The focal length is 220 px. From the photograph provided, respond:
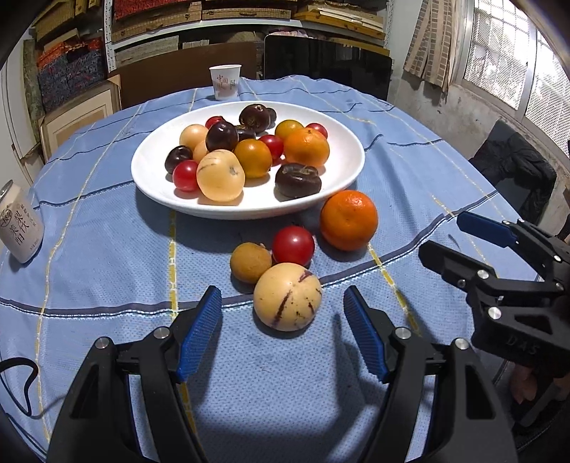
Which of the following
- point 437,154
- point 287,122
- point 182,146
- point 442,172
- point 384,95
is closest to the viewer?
point 182,146

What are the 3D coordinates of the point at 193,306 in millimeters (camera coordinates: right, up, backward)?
(-59, -48, -133)

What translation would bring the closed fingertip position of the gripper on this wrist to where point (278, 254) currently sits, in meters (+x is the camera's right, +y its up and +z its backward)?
(-0.002, 0.022, -0.014)

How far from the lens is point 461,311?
5.06 inches

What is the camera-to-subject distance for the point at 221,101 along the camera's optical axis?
1.380 ft

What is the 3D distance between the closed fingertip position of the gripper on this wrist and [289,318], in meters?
0.023

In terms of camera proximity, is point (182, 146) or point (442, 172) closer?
point (182, 146)

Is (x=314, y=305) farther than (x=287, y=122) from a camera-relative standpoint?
No

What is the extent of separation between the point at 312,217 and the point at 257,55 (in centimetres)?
133.3

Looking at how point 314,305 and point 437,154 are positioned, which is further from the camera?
point 437,154

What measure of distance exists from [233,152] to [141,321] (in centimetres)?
15.9

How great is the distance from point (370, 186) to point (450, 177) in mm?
186

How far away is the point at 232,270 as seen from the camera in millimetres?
137

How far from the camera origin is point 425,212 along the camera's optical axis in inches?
7.95

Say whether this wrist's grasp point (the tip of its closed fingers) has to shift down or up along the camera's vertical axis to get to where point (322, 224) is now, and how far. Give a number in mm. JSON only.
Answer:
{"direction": "up", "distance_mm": 43}

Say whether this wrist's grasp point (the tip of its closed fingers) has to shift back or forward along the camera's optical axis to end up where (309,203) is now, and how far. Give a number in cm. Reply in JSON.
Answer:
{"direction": "forward", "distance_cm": 2.4}

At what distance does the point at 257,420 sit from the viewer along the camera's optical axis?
0.089 meters

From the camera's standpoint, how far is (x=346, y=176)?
184mm

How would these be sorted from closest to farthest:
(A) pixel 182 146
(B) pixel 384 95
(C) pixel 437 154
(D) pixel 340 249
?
1. (D) pixel 340 249
2. (A) pixel 182 146
3. (C) pixel 437 154
4. (B) pixel 384 95

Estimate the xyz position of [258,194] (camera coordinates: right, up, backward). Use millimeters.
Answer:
(-20, 36, -194)

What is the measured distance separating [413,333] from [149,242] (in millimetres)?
193

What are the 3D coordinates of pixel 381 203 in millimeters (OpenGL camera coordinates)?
(106, 34, -215)

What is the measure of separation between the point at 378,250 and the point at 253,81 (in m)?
0.639

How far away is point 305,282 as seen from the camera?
0.384 ft

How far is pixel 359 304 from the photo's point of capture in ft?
0.315

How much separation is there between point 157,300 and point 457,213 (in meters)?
0.333

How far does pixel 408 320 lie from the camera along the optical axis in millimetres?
131
